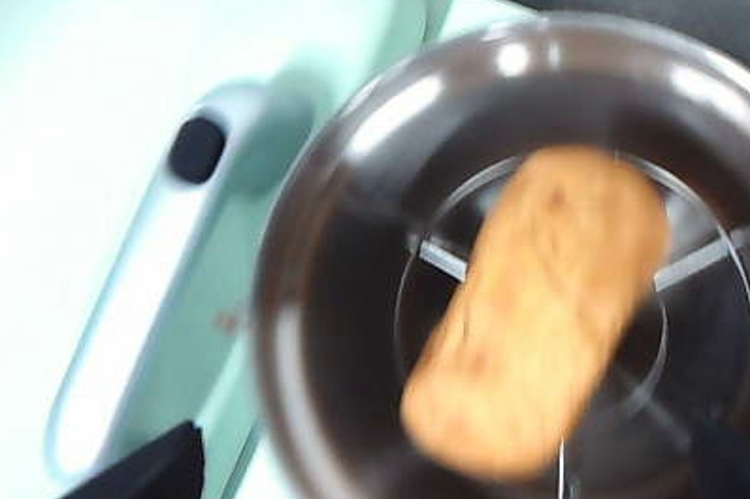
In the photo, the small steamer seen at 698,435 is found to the right of the gripper.
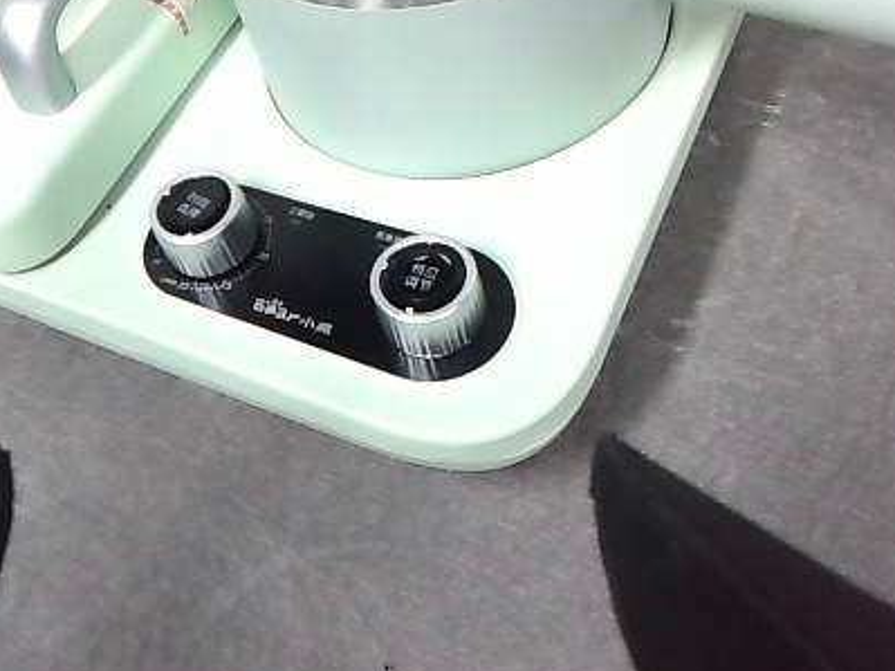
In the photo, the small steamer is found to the right of the gripper.
